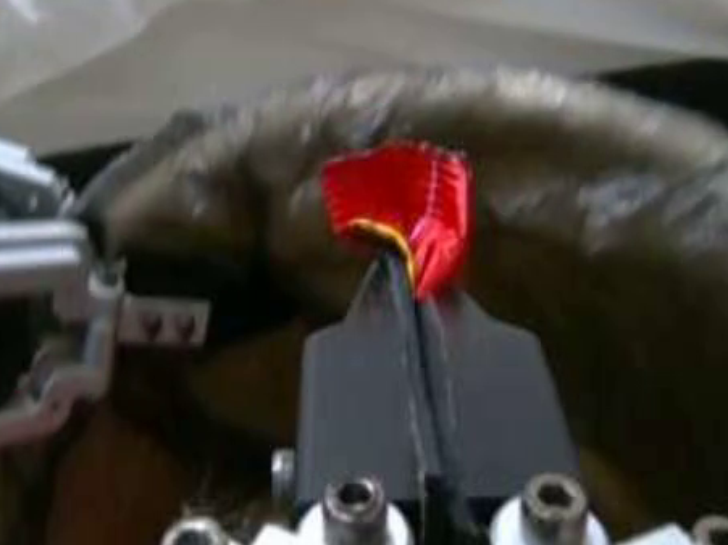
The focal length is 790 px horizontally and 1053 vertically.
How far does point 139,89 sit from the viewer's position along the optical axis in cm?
59.8

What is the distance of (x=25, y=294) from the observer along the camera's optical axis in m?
0.22

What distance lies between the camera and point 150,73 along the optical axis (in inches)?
23.30

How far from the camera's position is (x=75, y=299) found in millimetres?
229

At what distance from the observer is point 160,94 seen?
605 mm

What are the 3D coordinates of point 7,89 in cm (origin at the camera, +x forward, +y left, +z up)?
(58.4, 26.7, 10.2)

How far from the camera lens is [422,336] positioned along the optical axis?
121 mm

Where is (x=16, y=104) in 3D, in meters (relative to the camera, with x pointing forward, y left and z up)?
(0.593, 0.263, 0.095)

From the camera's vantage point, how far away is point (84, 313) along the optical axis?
0.762ft

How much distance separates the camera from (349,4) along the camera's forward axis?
0.59 meters

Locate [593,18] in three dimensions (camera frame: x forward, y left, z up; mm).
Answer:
(644, -184, 152)

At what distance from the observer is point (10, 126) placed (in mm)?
607
